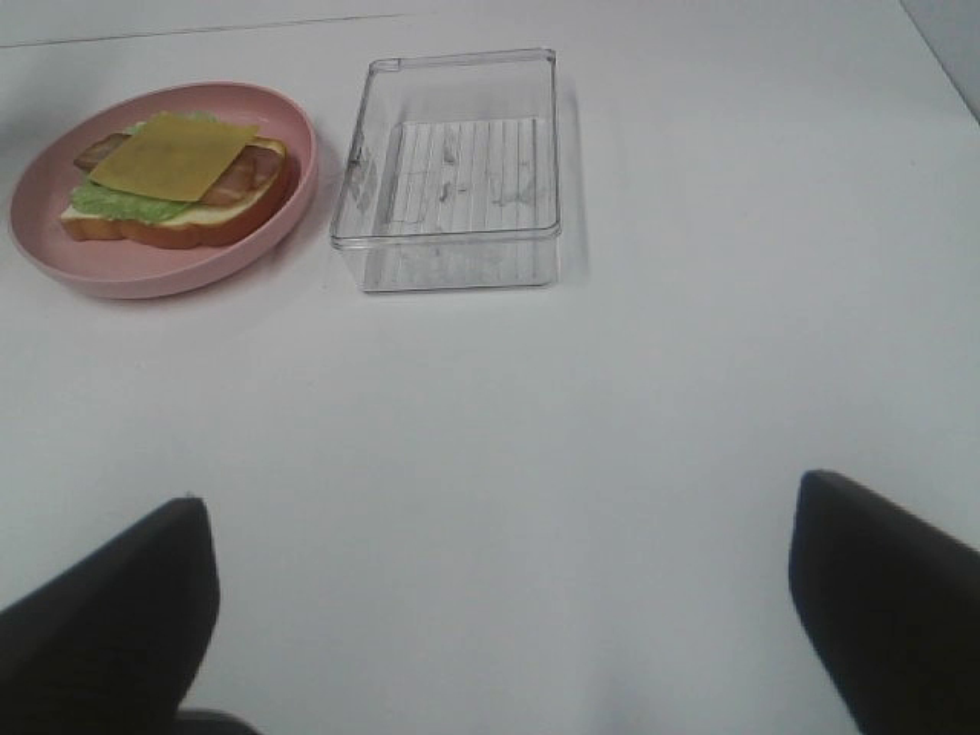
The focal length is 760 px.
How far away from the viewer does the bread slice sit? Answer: 19.1 in
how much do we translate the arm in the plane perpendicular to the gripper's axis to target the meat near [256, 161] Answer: 5.8 in to the left, 0.0 in up
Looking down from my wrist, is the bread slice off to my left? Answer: yes
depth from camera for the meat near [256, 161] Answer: 20.2 in
